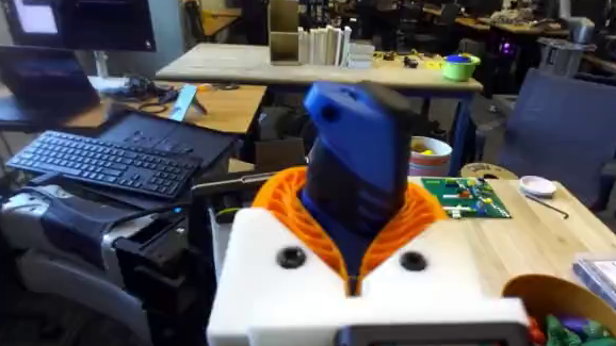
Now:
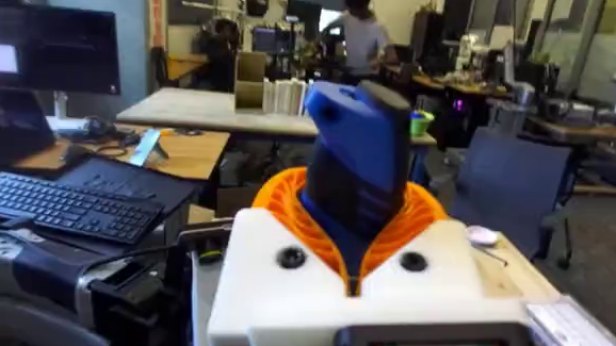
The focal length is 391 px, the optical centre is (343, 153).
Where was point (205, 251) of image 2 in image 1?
[222, 208]
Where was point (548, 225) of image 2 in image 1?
[609, 173]
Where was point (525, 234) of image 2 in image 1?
[582, 184]
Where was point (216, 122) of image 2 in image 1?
[253, 76]
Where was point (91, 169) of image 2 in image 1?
[131, 126]
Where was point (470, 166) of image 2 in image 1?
[520, 113]
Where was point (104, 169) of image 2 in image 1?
[144, 126]
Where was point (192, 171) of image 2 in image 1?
[230, 126]
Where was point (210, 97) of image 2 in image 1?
[245, 50]
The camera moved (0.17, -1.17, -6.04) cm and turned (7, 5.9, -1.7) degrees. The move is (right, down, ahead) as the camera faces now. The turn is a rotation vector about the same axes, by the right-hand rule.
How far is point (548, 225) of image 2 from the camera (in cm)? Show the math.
In image 1: (609, 173)
Lens distortion: small
Without the rotation = (609, 173) rotated by (-7, -5.9, 1.7) degrees = (556, 226)
Disparity in x = 556 - 548 = 8 px, too small to triangulate
Estimated depth ≈ 167.3 cm
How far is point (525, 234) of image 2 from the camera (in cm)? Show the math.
In image 1: (582, 184)
Lens distortion: small
Without the rotation = (582, 184) rotated by (-7, -5.9, 1.7) degrees = (532, 236)
Disparity in x = 532 - 525 = 7 px, too small to triangulate
Estimated depth ≈ 172.5 cm
